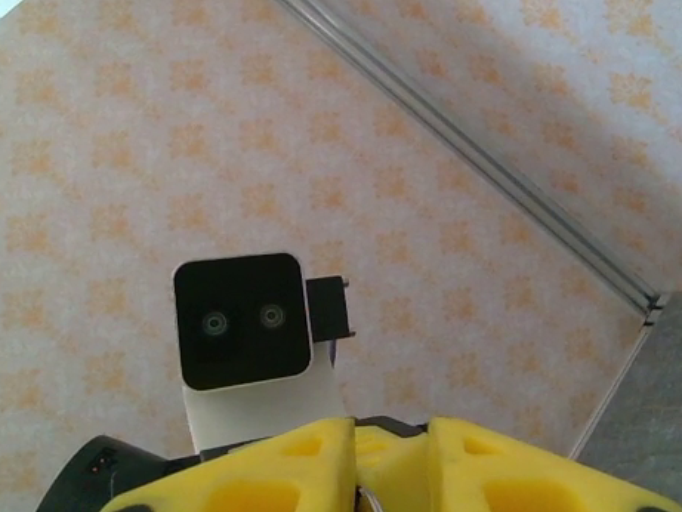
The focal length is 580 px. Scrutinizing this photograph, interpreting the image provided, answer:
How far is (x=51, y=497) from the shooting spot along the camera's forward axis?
0.23 meters

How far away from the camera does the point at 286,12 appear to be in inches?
32.48

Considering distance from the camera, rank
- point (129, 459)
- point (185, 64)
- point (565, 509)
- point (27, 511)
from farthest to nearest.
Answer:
point (185, 64), point (27, 511), point (129, 459), point (565, 509)

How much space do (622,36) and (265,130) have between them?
472 mm

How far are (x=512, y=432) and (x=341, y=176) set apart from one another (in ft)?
1.44

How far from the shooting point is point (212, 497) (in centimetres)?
7.1

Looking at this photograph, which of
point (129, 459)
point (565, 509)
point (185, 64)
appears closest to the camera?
point (565, 509)

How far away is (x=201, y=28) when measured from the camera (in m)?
0.81

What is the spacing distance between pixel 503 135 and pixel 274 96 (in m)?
0.32

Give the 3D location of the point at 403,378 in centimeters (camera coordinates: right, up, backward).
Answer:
(8.7, -16.7, -80.0)

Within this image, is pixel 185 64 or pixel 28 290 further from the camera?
pixel 185 64

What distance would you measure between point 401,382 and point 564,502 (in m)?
0.75

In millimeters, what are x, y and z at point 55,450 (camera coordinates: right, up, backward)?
(-337, -230, -727)

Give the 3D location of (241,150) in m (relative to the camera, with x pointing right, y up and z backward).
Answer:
(-0.134, 0.145, -0.798)

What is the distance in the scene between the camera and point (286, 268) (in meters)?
0.20

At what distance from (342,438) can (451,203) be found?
2.550ft

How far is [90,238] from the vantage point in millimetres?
757

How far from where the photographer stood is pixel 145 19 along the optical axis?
79.5 centimetres

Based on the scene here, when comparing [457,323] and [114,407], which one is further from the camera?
[457,323]

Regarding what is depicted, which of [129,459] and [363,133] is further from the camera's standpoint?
[363,133]

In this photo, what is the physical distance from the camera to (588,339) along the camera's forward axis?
2.780ft

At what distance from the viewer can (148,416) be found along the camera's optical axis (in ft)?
2.45

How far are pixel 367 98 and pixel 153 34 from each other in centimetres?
30.5
